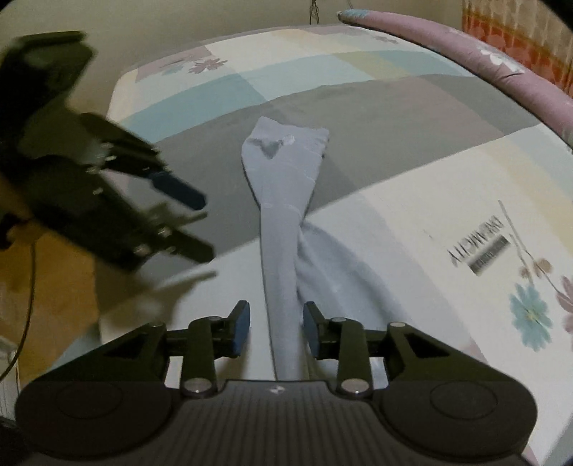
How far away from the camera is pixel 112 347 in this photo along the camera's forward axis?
0.224 feet

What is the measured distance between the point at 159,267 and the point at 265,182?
0.133 m

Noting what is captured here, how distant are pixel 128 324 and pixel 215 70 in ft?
1.835

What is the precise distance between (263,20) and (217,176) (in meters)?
1.508

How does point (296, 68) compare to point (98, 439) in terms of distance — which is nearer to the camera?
point (98, 439)

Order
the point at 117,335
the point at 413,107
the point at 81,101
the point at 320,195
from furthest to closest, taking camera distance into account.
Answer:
the point at 81,101
the point at 413,107
the point at 320,195
the point at 117,335

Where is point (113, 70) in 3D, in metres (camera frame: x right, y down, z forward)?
(-0.910, -0.966, 1.002)

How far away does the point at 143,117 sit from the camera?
1.331ft

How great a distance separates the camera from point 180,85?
0.473 metres

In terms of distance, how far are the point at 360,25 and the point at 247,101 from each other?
0.880m

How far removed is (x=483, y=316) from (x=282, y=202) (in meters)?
0.212

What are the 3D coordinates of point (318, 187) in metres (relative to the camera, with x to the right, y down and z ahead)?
(0.039, -0.059, 0.258)

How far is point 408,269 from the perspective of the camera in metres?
0.203

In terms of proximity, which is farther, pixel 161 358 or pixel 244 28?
pixel 244 28

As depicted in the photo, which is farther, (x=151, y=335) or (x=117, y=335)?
(x=117, y=335)

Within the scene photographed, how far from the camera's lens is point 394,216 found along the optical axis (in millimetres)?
233

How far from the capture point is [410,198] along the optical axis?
24.3 cm

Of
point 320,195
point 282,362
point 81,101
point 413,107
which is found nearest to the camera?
point 282,362

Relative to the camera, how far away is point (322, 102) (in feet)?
1.187

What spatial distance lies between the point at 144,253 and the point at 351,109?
13.63 inches

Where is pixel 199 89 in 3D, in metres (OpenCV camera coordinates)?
(-0.158, -0.310, 0.442)

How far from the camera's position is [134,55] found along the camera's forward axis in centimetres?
100.4

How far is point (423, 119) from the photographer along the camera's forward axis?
0.331 m
